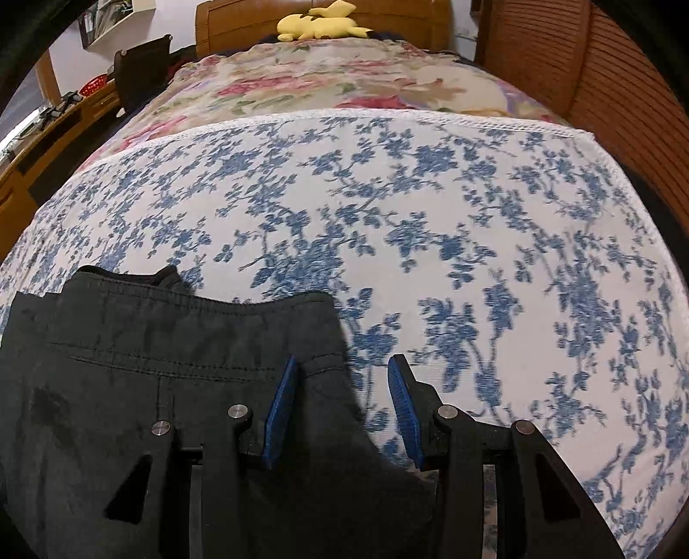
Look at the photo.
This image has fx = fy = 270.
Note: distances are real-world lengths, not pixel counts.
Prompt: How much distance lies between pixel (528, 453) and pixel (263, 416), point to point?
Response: Approximately 77 mm

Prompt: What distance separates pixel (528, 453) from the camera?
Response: Approximately 48 mm

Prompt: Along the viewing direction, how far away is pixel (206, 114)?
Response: Approximately 342 mm

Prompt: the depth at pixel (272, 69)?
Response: Approximately 628 mm

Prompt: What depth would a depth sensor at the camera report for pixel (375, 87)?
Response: Approximately 346 mm

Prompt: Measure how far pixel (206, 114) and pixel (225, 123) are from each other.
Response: Approximately 119 mm

